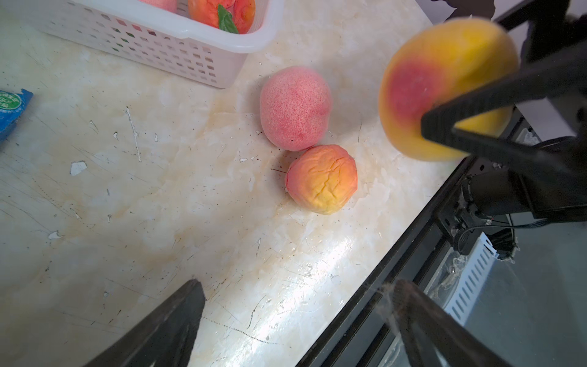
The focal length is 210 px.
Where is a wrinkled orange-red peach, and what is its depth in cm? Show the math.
Pixel: (321, 177)
Edge pixels: (297, 203), (349, 155)
Size in the image = sqrt((349 - 297)^2 + (203 - 155)^2) = 71 px
Real size ≈ 6.8 cm
Distance = focal length * real size / size in the image = 210 * 6.8 / 71 = 20.1 cm
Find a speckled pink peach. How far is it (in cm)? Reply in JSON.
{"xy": [296, 98], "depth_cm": 19.0}
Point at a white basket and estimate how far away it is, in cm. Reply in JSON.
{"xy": [96, 20], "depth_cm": 15.9}
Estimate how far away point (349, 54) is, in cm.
35.1
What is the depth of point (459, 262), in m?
0.29
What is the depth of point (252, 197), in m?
0.23
